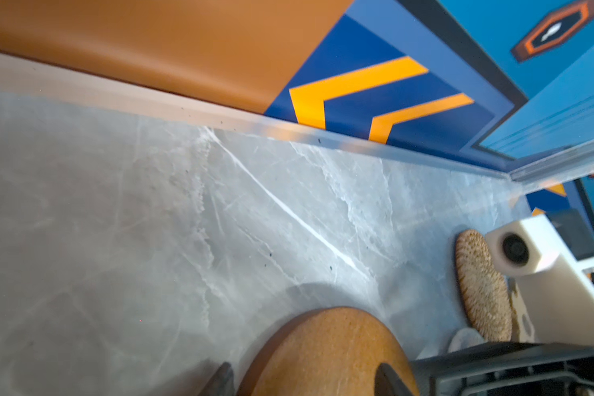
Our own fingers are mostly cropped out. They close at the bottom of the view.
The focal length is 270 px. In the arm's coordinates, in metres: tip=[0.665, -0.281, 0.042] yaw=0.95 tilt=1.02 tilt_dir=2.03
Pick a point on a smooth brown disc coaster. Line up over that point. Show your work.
Smooth brown disc coaster: at (321, 386)
Going straight down, the gripper lands at: (285, 379)
Error right in the image ≈ 0.017 m
Error up in the image ≈ -0.004 m
Image right, in the arm's axes = (cos(yaw), sin(yaw)) = (cos(0.95), sin(0.95)) = (0.582, 0.813)
Image up, in the arm's axes = (-sin(yaw), cos(yaw)) = (-0.813, 0.582)
Move = error right × image right + error up × image up = 0.017 × (0.582, 0.813) + (-0.004) × (-0.813, 0.582) = (0.013, 0.011) m
Target = tip + move = (0.665, -0.281) + (0.013, 0.011) = (0.678, -0.270) m
Length of the move = √(0.013² + 0.011²) = 0.017 m
Lined up to begin with (within 0.02 m)? 0.017 < 0.02, so yes
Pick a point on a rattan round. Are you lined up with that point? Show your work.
Rattan round: at (479, 287)
Going straight down, the gripper lands at: (285, 379)
Error right in the image ≈ 0.214 m
Error up in the image ≈ 0.056 m
Image right, in the arm's axes = (cos(yaw), sin(yaw)) = (cos(0.95), sin(0.95)) = (0.582, 0.813)
Image up, in the arm's axes = (-sin(yaw), cos(yaw)) = (-0.813, 0.582)
Move = error right × image right + error up × image up = 0.214 × (0.582, 0.813) + 0.056 × (-0.813, 0.582) = (0.079, 0.207) m
Target = tip + move = (0.665, -0.281) + (0.079, 0.207) = (0.744, -0.074) m
Length of the move = √(0.079² + 0.207²) = 0.222 m
Lined up (within 0.02 m)? 0.222 ≥ 0.02, so no
